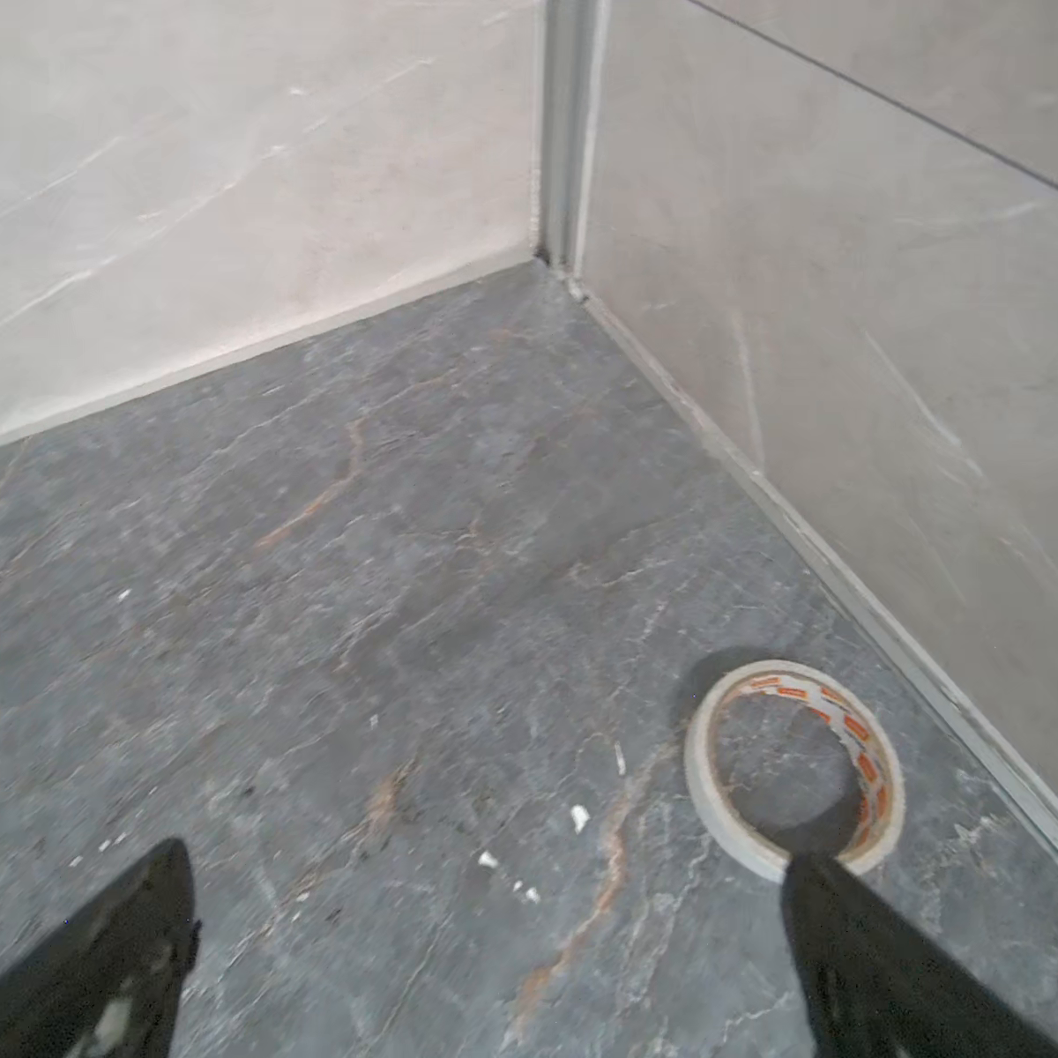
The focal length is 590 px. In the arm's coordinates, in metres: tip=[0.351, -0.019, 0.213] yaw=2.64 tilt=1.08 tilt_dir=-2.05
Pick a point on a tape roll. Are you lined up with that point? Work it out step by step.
Tape roll: pixel (789, 681)
Where the gripper would land if lowered vertically: (504, 933)
Offset right in the image ≈ 0.146 m
Offset up in the image ≈ 0.097 m
Image right, in the arm's axes = (cos(yaw), sin(yaw)) = (cos(2.64), sin(2.64)) = (-0.877, 0.481)
Image up, in the arm's axes = (-sin(yaw), cos(yaw)) = (-0.481, -0.877)
Move = offset right * image right + offset up * image up = 0.146 * (-0.877, 0.481) + 0.097 * (-0.481, -0.877) = (-0.175, -0.015) m
New position = tip + move = (0.351, -0.019) + (-0.175, -0.015) = (0.176, -0.034) m
Length of the move = sqrt((-0.175)^2 + (-0.015)^2) = 0.176 m
Lined up (within 0.02 m)? 0.176 >= 0.02, so no
